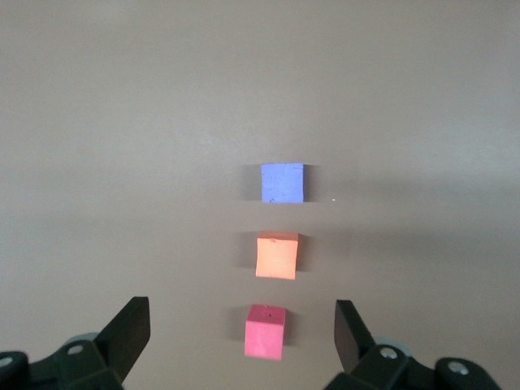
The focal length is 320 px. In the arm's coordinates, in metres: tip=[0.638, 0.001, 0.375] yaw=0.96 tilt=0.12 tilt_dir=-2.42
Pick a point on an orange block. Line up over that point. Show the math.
Orange block: pixel (277, 253)
Where the gripper would land: (283, 222)
Gap right in the image ~ -0.006 m
Gap up in the image ~ -0.041 m
Image right, in the arm's axes = (cos(yaw), sin(yaw)) = (cos(0.96), sin(0.96)) = (0.574, 0.819)
Image up, in the arm's axes = (-sin(yaw), cos(yaw)) = (-0.819, 0.574)
Move = gap right * image right + gap up * image up = -0.006 * (0.574, 0.819) + (-0.041) * (-0.819, 0.574) = (0.030, -0.028) m
New position = tip + move = (0.638, 0.001) + (0.030, -0.028) = (0.668, -0.027) m
Distance to move = sqrt(0.030**2 + (-0.028)**2) = 0.041 m
Lined up already (within 0.02 m)? 0.041 >= 0.02, so no
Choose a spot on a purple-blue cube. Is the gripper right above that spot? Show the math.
Purple-blue cube: pixel (282, 179)
Where the gripper would land: (283, 222)
Gap right in the image ~ 0.003 m
Gap up in the image ~ 0.073 m
Image right, in the arm's axes = (cos(yaw), sin(yaw)) = (cos(0.96), sin(0.96)) = (0.574, 0.819)
Image up, in the arm's axes = (-sin(yaw), cos(yaw)) = (-0.819, 0.574)
Move = gap right * image right + gap up * image up = 0.003 * (0.574, 0.819) + 0.073 * (-0.819, 0.574) = (-0.058, 0.044) m
New position = tip + move = (0.638, 0.001) + (-0.058, 0.044) = (0.580, 0.045) m
Distance to move = sqrt((-0.058)**2 + 0.044**2) = 0.073 m
Lined up (within 0.02 m)? 0.073 >= 0.02, so no
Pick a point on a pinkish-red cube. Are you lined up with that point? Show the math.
Pinkish-red cube: pixel (266, 320)
Where the gripper would land: (283, 222)
Gap right in the image ~ -0.027 m
Gap up in the image ~ -0.153 m
Image right, in the arm's axes = (cos(yaw), sin(yaw)) = (cos(0.96), sin(0.96)) = (0.574, 0.819)
Image up, in the arm's axes = (-sin(yaw), cos(yaw)) = (-0.819, 0.574)
Move = gap right * image right + gap up * image up = -0.027 * (0.574, 0.819) + (-0.153) * (-0.819, 0.574) = (0.110, -0.110) m
New position = tip + move = (0.638, 0.001) + (0.110, -0.110) = (0.748, -0.109) m
Distance to move = sqrt(0.110**2 + (-0.110)**2) = 0.156 m
Lined up (within 0.02 m)? 0.156 >= 0.02, so no
